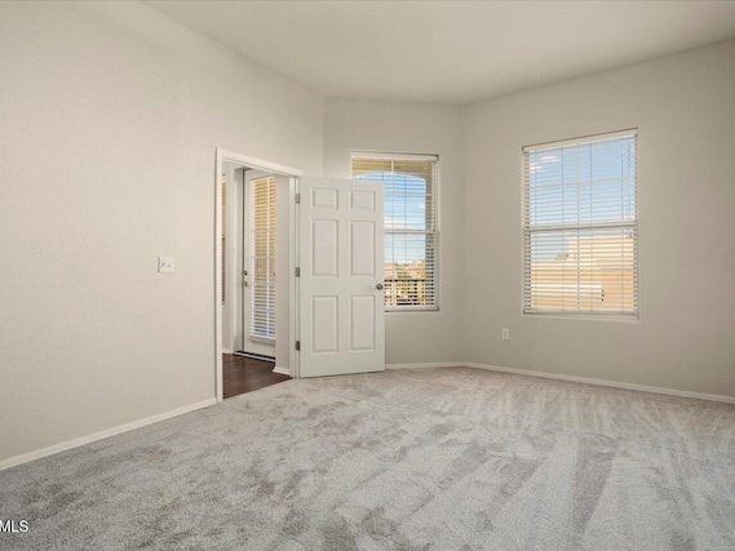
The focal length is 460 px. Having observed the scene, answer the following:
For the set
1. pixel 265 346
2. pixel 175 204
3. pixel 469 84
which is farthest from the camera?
pixel 265 346

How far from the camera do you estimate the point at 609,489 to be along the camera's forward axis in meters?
2.24

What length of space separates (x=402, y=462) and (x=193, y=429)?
147 cm

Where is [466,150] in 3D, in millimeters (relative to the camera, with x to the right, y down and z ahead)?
(1120, -1421, 5220)

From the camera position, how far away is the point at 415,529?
6.11 ft

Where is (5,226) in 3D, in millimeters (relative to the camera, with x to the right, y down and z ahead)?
(-1972, -268, 2410)

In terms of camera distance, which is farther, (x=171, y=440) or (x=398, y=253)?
(x=398, y=253)

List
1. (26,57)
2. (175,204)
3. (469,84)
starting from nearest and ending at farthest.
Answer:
(26,57) → (175,204) → (469,84)

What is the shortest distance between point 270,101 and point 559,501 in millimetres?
3872

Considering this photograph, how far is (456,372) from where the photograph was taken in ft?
16.1

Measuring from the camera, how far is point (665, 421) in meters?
3.31

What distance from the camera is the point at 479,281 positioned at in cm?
512

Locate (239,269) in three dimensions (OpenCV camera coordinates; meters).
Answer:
(-1.70, -0.09, 6.00)

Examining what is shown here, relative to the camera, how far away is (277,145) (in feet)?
14.3

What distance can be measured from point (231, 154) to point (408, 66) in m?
1.81

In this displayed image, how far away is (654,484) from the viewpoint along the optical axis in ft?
7.56

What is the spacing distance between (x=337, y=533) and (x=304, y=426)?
4.32 ft

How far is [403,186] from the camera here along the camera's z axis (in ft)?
17.0

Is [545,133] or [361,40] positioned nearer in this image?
[361,40]

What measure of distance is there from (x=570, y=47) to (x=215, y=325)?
149 inches

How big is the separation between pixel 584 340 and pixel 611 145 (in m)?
1.88

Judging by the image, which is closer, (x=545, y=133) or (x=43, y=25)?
(x=43, y=25)

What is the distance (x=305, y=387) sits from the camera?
4.16 m
